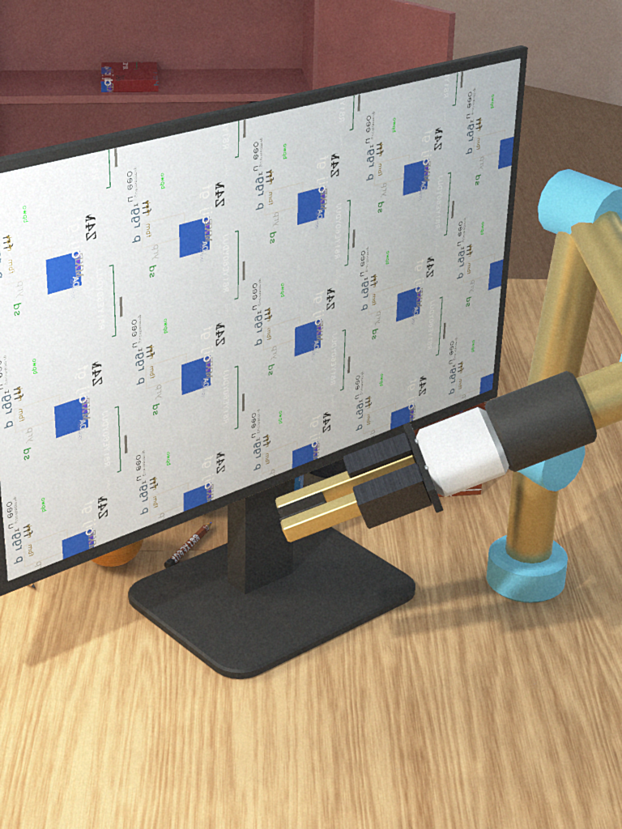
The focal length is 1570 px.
the pencil at x=188, y=546 camera distance (feet): 4.8
viewer distance to the monitor at x=249, y=336 (feet): 4.1
farther one between the spot at x=511, y=99 and the spot at x=602, y=160: spot at x=602, y=160
the spot at x=596, y=361 depth (feet): 6.1
